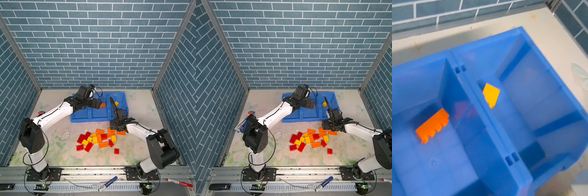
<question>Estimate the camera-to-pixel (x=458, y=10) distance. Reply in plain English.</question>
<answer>I'd say 44.1 cm.</answer>
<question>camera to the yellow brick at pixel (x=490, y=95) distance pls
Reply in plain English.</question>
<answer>Maybe 34.1 cm.</answer>
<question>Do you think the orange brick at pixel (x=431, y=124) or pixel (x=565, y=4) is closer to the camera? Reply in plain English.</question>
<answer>That would be the orange brick at pixel (x=431, y=124).</answer>
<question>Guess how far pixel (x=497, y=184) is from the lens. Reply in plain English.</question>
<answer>Its depth is about 23.0 cm.</answer>
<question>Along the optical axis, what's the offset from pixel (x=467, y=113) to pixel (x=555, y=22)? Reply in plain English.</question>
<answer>Close to 36.6 cm.</answer>
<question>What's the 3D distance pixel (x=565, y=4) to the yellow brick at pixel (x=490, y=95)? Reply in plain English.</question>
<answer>~46.1 cm</answer>
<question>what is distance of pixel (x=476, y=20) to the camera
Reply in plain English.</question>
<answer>Roughly 47.0 cm from the viewpoint.</answer>
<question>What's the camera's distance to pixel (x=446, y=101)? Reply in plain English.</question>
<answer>Somewhere near 28.1 cm.</answer>
